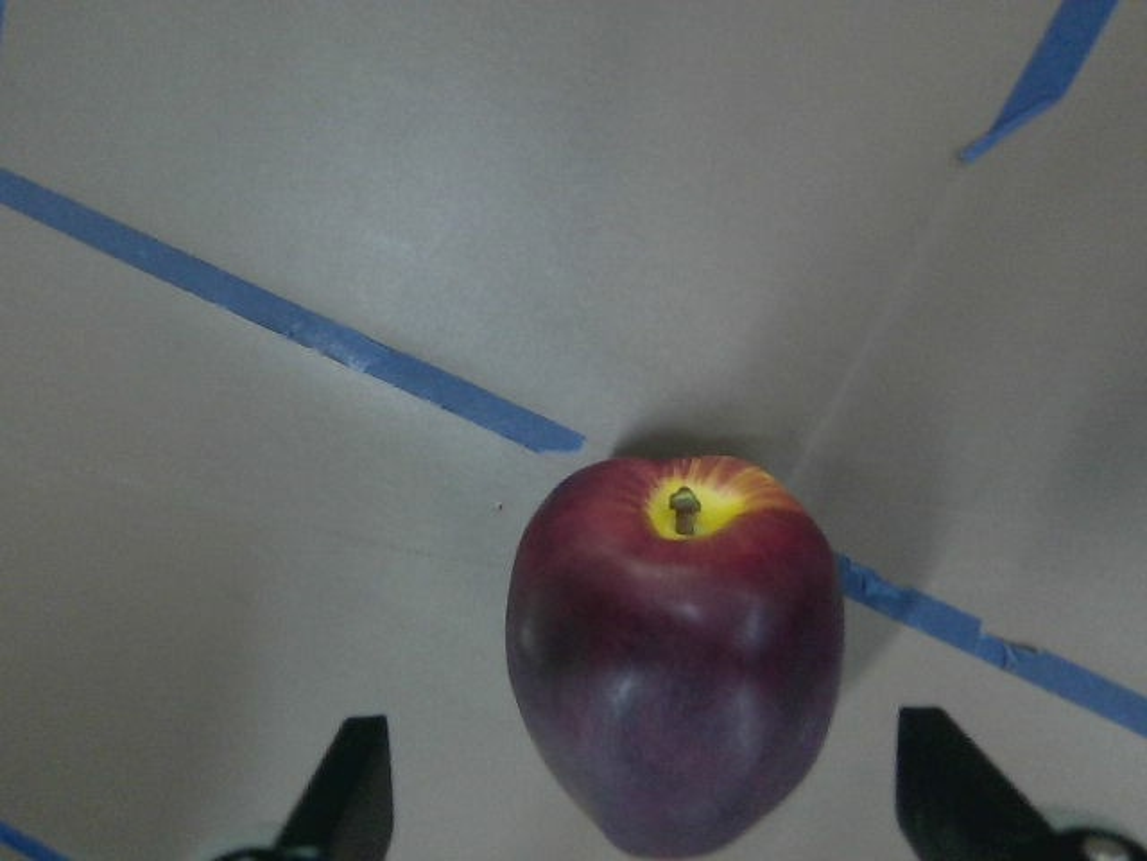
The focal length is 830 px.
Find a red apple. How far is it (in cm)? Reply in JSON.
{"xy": [674, 614], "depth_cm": 15.8}
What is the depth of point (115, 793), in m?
0.29
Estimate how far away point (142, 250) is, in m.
0.23
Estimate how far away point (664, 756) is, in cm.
15.9
